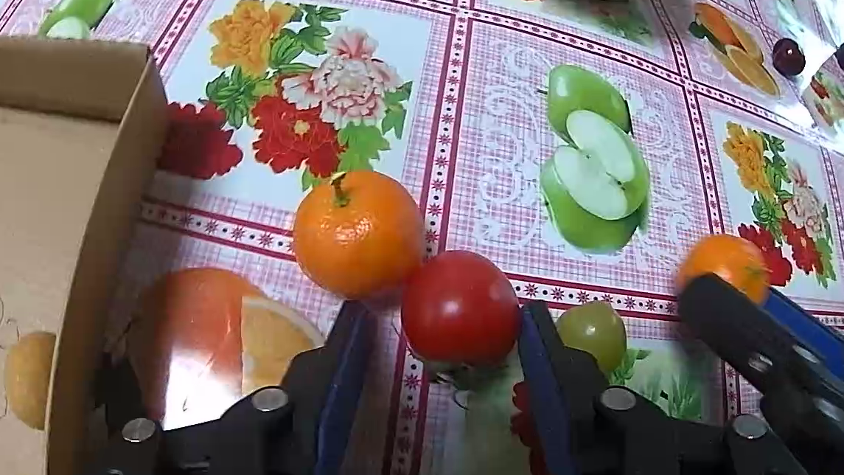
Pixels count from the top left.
**Question:** Versus the red tomato at pixel (458,312), is the green fruit at pixel (594,329) further right or further left in the image?
**Answer:** right

**Question:** Which is it in the photo: is the orange at pixel (356,226) to the left or to the right of the green fruit at pixel (594,329)?
**Answer:** left

**Question:** Is the orange at pixel (356,226) down or up from the red tomato at pixel (458,312), going by the image?
**Answer:** up

**Question:** The orange at pixel (356,226) stays where it is. Does the green fruit at pixel (594,329) need to move up or down in the image to get there?
**Answer:** up

**Question:** Is the red tomato at pixel (458,312) more than 0.6in in width? Yes or no?
**Answer:** yes

**Question:** I'm curious, is the orange at pixel (356,226) wider than 2.5in? Yes or no?
**Answer:** no

